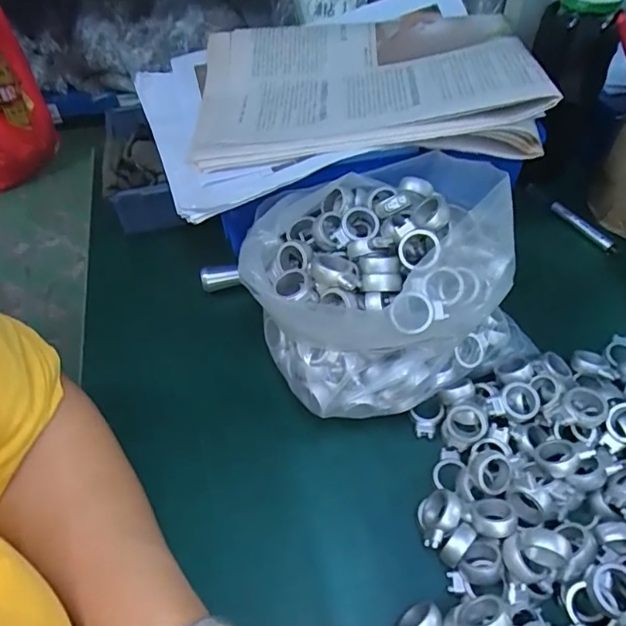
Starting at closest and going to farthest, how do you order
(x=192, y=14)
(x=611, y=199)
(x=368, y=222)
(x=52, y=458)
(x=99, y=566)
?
(x=99, y=566), (x=52, y=458), (x=368, y=222), (x=611, y=199), (x=192, y=14)

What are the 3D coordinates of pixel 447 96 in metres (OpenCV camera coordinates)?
(0.102, -0.164, 0.396)

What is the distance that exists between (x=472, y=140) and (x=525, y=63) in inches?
2.86

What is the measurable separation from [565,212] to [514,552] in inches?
12.71

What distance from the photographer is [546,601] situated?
299mm

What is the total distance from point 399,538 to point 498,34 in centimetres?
42.4

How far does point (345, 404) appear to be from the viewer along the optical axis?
1.111 feet

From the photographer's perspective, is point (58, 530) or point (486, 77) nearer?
point (58, 530)

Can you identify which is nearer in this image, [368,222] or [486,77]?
[368,222]

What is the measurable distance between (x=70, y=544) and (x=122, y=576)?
2.8cm

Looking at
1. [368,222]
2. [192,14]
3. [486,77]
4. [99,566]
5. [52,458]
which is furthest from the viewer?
[192,14]

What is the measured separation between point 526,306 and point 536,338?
2.9 cm

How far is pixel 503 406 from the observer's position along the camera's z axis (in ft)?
1.153

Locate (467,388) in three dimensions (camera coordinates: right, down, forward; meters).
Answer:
(0.107, 0.052, 0.360)

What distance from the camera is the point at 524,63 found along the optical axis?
401mm

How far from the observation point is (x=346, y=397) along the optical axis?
339 millimetres

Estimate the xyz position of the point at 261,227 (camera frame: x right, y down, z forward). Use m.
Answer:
(-0.035, -0.059, 0.359)

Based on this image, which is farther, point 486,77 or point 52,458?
point 486,77

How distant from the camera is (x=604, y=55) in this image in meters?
0.431

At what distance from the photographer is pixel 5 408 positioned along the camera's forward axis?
0.240 m

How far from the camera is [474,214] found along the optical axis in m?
0.316

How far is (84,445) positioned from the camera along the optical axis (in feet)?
0.913

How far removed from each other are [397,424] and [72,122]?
2.710 meters
